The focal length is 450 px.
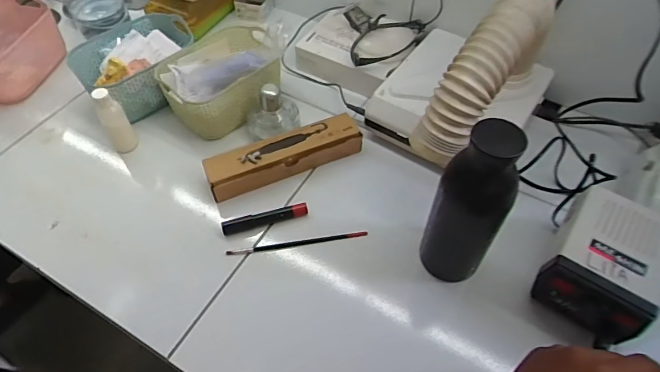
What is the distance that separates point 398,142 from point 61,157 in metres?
0.471

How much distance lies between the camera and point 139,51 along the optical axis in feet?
2.269

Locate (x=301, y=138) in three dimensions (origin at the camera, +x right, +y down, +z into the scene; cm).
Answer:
(-3.8, -6.4, 60.7)

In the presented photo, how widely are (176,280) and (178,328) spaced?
0.197ft

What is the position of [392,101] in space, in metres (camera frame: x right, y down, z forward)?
(0.085, -0.114, 0.603)

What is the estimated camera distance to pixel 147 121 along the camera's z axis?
2.169ft

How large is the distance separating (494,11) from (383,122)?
0.203 m

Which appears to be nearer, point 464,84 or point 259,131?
point 464,84

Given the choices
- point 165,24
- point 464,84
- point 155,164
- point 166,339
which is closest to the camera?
point 464,84

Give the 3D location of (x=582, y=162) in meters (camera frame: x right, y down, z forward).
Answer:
(0.304, -0.028, 0.540)

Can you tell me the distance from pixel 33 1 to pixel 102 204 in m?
0.429

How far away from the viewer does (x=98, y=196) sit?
0.598 m

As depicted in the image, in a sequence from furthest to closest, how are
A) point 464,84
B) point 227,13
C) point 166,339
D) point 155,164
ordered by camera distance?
point 227,13, point 155,164, point 166,339, point 464,84

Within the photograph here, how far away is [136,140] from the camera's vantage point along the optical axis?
0.630 metres

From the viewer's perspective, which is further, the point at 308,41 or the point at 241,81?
the point at 308,41

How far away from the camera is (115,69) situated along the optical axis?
660 millimetres

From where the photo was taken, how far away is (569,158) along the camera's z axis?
555mm

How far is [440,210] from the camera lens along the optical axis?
1.480 ft

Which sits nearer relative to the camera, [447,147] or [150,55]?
[447,147]

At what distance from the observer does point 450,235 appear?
18.14 inches

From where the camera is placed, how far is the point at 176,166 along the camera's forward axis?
0.627m

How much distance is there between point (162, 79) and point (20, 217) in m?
0.253

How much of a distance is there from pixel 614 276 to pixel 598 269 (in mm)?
14
